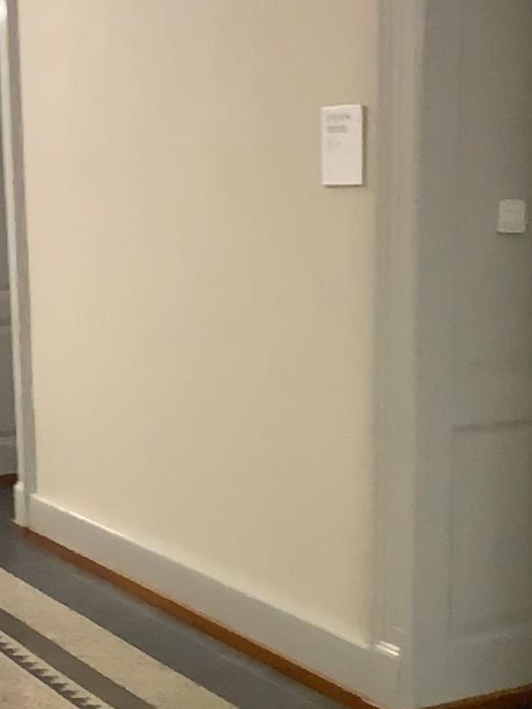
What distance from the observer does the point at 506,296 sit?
4085 millimetres

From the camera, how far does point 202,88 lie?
16.0 ft

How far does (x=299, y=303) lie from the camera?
4429 mm

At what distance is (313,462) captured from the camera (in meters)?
4.41

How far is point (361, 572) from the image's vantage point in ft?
13.5

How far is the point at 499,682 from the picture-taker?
13.7 ft
